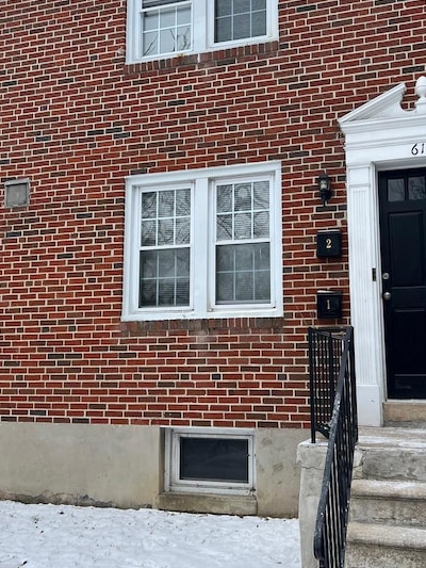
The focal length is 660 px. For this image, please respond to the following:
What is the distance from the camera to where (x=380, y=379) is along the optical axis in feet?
18.8

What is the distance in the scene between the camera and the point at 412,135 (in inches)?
228

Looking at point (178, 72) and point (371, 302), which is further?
point (178, 72)

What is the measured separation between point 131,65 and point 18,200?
194 centimetres

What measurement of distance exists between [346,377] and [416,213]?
222 centimetres

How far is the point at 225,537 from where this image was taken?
5.59 meters

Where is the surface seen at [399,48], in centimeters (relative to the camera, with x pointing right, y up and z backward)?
(176, 222, -613)

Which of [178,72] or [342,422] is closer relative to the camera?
[342,422]

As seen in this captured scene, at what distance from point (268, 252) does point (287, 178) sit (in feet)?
2.41

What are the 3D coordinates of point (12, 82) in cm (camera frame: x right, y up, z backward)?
(-232, 232, -753)

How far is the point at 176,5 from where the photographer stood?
706 centimetres

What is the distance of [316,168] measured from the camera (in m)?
6.25

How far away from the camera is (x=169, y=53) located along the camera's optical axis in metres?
7.02

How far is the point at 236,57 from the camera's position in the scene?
21.8 ft

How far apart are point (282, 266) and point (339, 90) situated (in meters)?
1.79

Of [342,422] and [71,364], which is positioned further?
[71,364]

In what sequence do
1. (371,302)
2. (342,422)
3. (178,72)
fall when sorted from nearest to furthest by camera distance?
1. (342,422)
2. (371,302)
3. (178,72)

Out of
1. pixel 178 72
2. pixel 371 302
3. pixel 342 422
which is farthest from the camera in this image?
pixel 178 72

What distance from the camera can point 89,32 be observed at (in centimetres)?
726

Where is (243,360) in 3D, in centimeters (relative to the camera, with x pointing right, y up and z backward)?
(29, -73, -630)

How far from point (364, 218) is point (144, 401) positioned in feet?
9.13

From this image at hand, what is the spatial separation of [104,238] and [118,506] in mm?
2708

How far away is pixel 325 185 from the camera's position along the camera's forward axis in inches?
241
